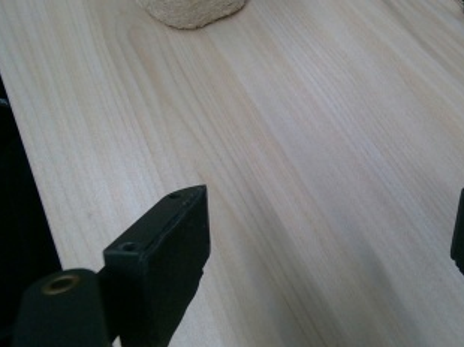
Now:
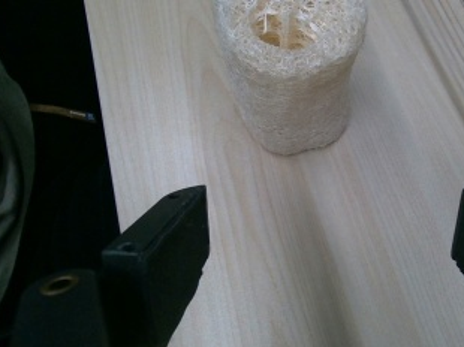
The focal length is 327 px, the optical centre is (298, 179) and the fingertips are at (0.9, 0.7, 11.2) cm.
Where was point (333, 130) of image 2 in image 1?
[236, 1]
